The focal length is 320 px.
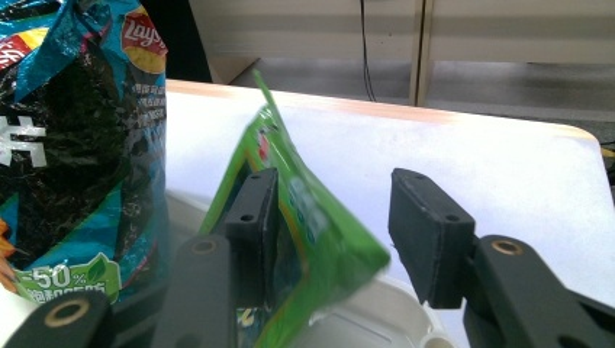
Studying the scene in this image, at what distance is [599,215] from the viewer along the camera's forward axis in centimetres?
20.1

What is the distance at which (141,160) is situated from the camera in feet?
0.572

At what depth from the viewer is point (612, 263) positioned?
0.179 m

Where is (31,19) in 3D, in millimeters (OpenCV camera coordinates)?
(-152, -85, 173)

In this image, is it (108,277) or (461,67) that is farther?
(461,67)

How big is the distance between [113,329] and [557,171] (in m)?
0.286

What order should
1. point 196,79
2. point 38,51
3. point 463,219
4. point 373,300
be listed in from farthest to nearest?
1. point 196,79
2. point 373,300
3. point 38,51
4. point 463,219

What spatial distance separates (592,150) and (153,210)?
32.2 cm

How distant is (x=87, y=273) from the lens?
0.531 ft

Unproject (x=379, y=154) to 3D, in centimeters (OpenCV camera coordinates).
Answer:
(6.5, -1.7, 28.4)

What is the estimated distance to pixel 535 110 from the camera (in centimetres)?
135.8

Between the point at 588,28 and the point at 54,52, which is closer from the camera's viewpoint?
the point at 54,52

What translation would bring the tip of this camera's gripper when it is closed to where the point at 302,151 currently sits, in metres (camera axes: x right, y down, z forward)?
(-0.013, -0.028, 0.193)

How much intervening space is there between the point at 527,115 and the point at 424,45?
1.798 feet

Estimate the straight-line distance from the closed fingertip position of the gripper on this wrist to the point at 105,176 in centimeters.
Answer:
11.9

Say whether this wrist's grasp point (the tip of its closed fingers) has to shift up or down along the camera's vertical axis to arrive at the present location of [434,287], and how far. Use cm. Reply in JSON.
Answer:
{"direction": "down", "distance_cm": 2.1}

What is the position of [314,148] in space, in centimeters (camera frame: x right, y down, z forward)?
(0.7, -2.4, 30.7)

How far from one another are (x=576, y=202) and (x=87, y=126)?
296 mm

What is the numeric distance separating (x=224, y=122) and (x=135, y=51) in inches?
7.90

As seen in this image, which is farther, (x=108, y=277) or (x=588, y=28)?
(x=588, y=28)

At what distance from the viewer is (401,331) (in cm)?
16.3

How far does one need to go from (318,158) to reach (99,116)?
18.1 centimetres

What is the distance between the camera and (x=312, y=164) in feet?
0.946

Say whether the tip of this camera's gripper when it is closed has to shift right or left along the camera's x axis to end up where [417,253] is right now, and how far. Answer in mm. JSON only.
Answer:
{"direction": "right", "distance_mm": 20}

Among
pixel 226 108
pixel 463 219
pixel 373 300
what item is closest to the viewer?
pixel 463 219

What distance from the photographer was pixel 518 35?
1126 mm

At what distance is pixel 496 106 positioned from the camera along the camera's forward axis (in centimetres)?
141.3
